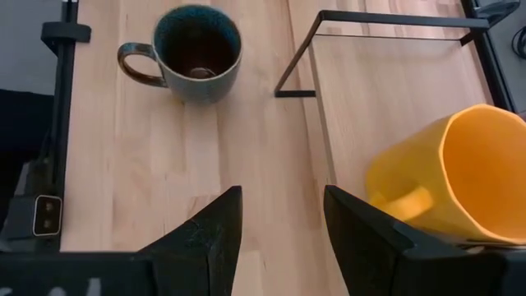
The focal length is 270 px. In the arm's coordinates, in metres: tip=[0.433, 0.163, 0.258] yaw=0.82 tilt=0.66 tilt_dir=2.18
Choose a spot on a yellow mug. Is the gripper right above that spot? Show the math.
Yellow mug: pixel (430, 182)
Going straight down, the gripper lands at: (237, 217)
Error right in the picture ≈ 0.104 m
Error up in the picture ≈ 0.015 m
Picture right, in the arm's axes = (cos(yaw), sin(yaw)) = (cos(0.82), sin(0.82)) = (0.682, 0.731)
Picture up, in the arm's axes = (-sin(yaw), cos(yaw)) = (-0.731, 0.682)
Move = error right × picture right + error up × picture up = 0.104 × (0.682, 0.731) + 0.015 × (-0.731, 0.682) = (0.060, 0.086) m
Goal = tip + move = (0.433, 0.163) + (0.060, 0.086) = (0.493, 0.249) m
Distance to move = √(0.060² + 0.086²) = 0.105 m
Lined up (within 0.02 m)? 0.105 ≥ 0.02, so no
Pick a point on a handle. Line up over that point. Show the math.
Handle: pixel (130, 48)
Going straight down, the gripper lands at: (237, 217)
Error right in the picture ≈ -0.131 m
Error up in the picture ≈ 0.172 m
Picture right, in the arm's axes = (cos(yaw), sin(yaw)) = (cos(0.82), sin(0.82)) = (0.682, 0.731)
Picture up, in the arm's axes = (-sin(yaw), cos(yaw)) = (-0.731, 0.682)
Move = error right × picture right + error up × picture up = -0.131 × (0.682, 0.731) + 0.172 × (-0.731, 0.682) = (-0.215, 0.022) m
Goal = tip + move = (0.433, 0.163) + (-0.215, 0.022) = (0.218, 0.185) m
Distance to move = √((-0.215)² + 0.022²) = 0.216 m
Lined up already (within 0.02 m)? 0.216 ≥ 0.02, so no
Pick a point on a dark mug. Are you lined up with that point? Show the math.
Dark mug: pixel (194, 49)
Going straight down, the gripper lands at: (237, 217)
Error right in the picture ≈ -0.069 m
Error up in the picture ≈ 0.215 m
Picture right, in the arm's axes = (cos(yaw), sin(yaw)) = (cos(0.82), sin(0.82)) = (0.682, 0.731)
Picture up, in the arm's axes = (-sin(yaw), cos(yaw)) = (-0.731, 0.682)
Move = error right × picture right + error up × picture up = -0.069 × (0.682, 0.731) + 0.215 × (-0.731, 0.682) = (-0.204, 0.096) m
Goal = tip + move = (0.433, 0.163) + (-0.204, 0.096) = (0.229, 0.259) m
Distance to move = √((-0.204)² + 0.096²) = 0.225 m
Lined up (within 0.02 m)? 0.225 ≥ 0.02, so no
